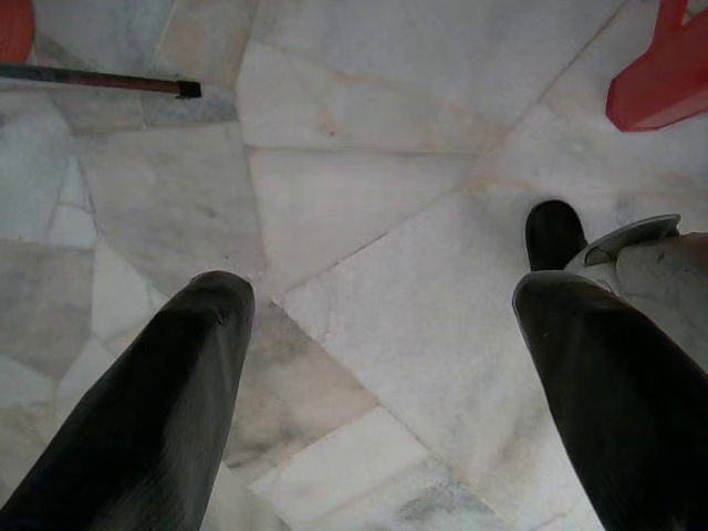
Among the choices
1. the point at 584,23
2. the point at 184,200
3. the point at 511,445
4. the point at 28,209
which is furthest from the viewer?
the point at 28,209

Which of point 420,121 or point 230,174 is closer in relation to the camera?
point 420,121

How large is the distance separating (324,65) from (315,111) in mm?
63

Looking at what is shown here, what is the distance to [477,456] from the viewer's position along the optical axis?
2.197 ft

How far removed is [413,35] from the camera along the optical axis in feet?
1.929

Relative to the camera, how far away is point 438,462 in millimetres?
687

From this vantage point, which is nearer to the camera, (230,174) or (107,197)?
(230,174)

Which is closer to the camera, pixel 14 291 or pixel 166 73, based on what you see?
pixel 166 73

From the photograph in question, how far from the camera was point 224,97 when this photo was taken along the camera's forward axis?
665 mm

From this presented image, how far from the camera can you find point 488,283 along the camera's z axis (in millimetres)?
624

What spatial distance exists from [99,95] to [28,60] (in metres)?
0.152

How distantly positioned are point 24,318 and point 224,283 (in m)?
0.998

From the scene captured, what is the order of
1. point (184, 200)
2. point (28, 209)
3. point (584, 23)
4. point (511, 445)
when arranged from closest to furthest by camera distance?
point (584, 23)
point (511, 445)
point (184, 200)
point (28, 209)

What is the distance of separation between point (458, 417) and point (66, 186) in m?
0.764

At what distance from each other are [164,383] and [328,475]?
2.488 feet

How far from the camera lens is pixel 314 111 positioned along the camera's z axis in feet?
2.092

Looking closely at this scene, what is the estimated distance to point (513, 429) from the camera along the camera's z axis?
0.650 metres

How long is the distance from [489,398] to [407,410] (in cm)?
12.5

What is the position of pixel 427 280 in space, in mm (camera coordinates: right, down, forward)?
(103, 25, 642)

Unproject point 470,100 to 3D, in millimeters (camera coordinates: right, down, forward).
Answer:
(152, -218, 588)

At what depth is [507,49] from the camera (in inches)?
22.30

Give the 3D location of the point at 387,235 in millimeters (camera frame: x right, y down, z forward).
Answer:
(45, -41, 644)

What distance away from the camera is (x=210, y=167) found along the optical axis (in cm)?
69.1
